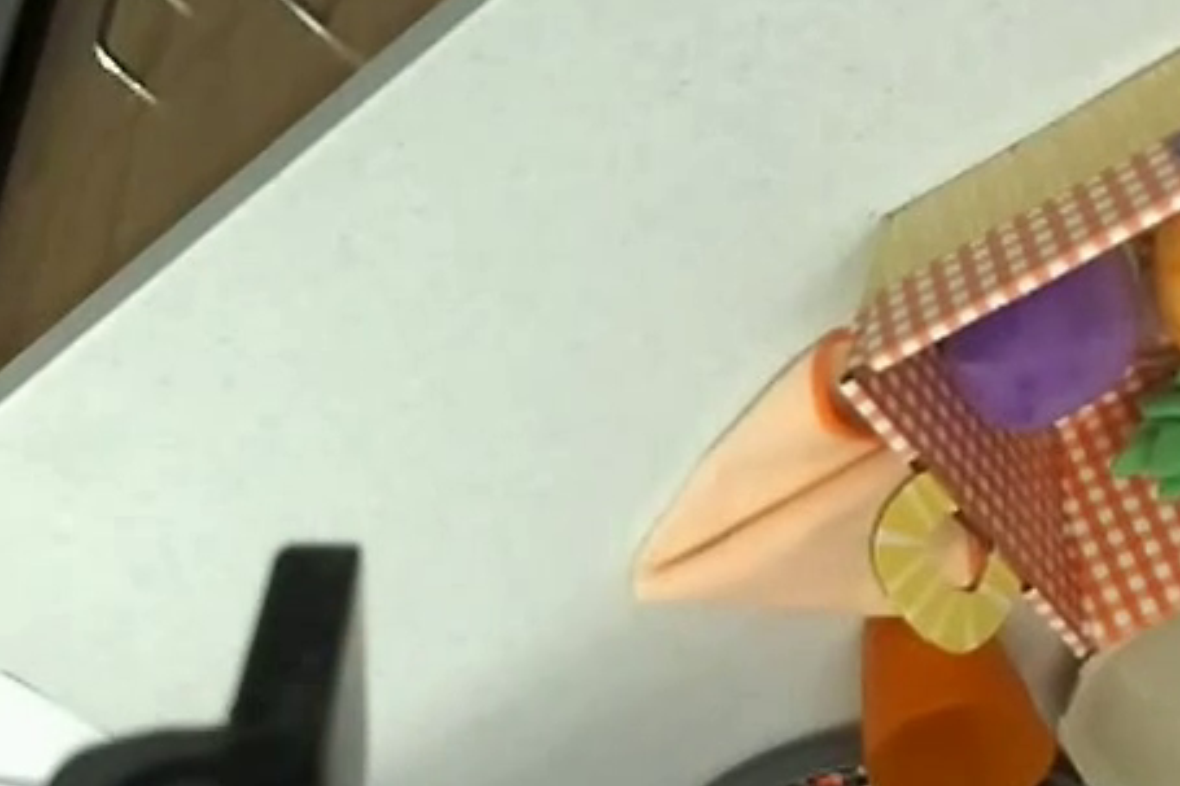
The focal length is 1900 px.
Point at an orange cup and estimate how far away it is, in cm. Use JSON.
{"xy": [955, 738], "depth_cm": 77.4}
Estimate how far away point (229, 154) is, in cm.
77.7
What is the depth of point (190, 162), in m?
0.810
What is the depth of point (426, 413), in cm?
76.5
